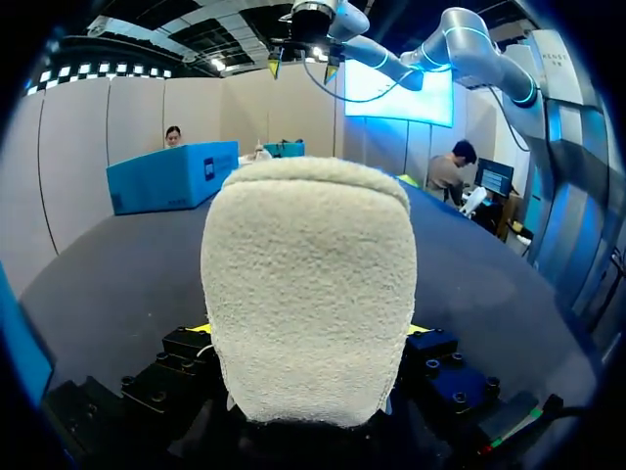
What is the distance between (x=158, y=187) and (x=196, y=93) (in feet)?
8.099

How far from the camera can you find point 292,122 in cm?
210.5

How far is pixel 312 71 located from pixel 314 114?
549 mm

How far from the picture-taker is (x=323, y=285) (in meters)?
0.044

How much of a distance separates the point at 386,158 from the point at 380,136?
24.8 cm

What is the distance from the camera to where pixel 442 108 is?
125.1 centimetres

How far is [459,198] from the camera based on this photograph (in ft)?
4.945

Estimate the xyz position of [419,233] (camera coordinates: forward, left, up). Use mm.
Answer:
(309, -178, 11)

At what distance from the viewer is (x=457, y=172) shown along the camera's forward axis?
139.7cm

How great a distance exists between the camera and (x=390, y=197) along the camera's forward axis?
45mm

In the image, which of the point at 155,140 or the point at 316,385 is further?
the point at 155,140

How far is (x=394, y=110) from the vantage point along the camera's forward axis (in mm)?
1507

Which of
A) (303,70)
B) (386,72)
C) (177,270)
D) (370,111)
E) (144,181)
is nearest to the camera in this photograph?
(177,270)

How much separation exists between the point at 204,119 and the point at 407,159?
2474 mm

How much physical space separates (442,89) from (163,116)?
2.886 m

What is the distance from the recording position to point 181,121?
1824mm

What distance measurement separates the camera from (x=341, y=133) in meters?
2.060

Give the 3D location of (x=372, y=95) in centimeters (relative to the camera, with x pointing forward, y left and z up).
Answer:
(154.2, -57.4, 136.0)

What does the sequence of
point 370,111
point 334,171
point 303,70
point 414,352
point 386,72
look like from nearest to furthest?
point 334,171, point 414,352, point 386,72, point 370,111, point 303,70

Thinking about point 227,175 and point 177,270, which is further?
point 227,175

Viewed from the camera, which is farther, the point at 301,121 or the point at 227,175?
the point at 301,121

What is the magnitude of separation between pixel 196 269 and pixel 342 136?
2.256 meters

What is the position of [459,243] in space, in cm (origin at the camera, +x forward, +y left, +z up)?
(28.0, -24.5, -0.6)
